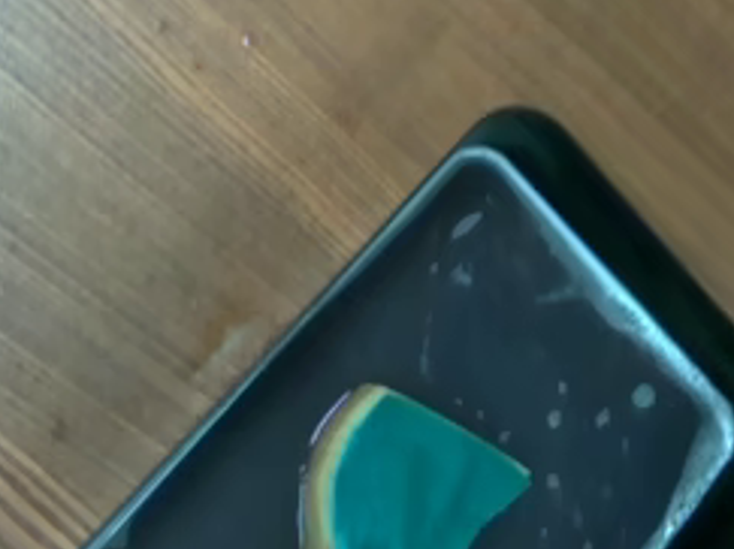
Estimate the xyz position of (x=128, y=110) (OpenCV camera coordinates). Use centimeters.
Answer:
(-8.2, -5.7, 34.0)

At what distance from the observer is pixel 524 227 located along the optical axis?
382 mm

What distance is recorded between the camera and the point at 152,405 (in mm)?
333

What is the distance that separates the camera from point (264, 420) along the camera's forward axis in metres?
0.343

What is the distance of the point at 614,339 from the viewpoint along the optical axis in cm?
39.1

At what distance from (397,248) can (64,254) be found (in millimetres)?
117

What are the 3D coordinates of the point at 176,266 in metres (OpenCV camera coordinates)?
(-0.065, -0.003, 0.340)

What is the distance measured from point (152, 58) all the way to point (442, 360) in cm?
15.0

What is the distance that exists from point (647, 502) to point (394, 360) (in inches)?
4.78

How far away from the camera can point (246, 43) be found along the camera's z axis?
35.6 centimetres

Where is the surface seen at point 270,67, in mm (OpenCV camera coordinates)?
(-35, -75, 358)

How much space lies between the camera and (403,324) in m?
0.363

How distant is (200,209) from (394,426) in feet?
0.342

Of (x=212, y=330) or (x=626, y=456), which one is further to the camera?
(x=626, y=456)

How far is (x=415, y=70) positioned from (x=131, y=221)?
0.123 meters

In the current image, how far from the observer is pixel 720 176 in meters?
0.420

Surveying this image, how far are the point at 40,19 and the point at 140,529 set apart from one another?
17.4 cm

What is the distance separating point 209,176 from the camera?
34.7cm

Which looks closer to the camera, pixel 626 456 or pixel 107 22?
pixel 107 22

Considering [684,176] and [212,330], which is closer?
[212,330]

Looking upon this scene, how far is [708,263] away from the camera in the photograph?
414 millimetres
